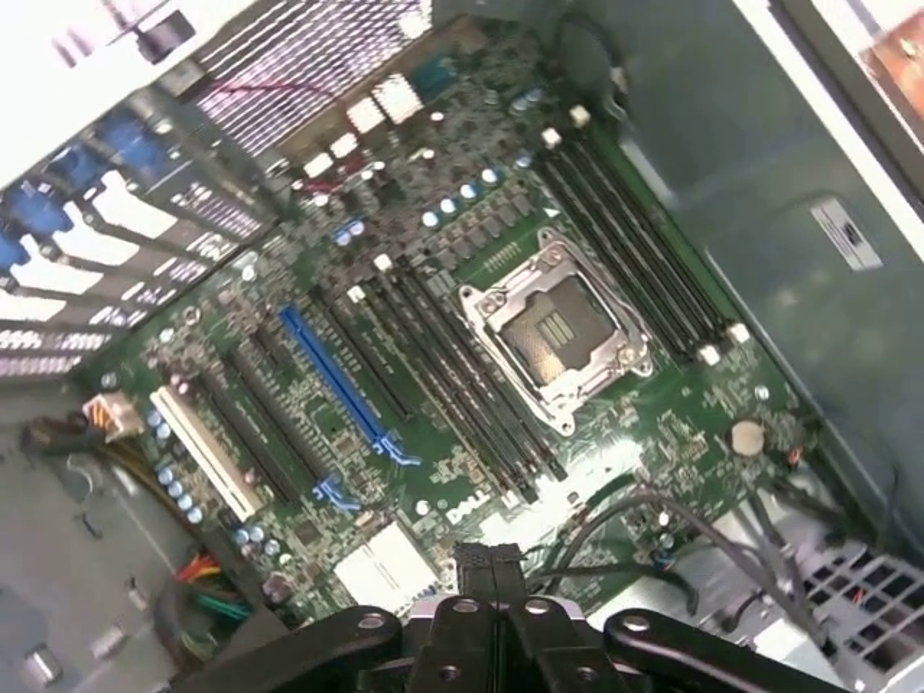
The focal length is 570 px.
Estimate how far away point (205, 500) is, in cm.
32.1
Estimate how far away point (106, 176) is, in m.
0.209
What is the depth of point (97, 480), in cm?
28.4
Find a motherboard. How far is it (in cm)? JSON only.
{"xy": [480, 340], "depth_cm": 31.3}
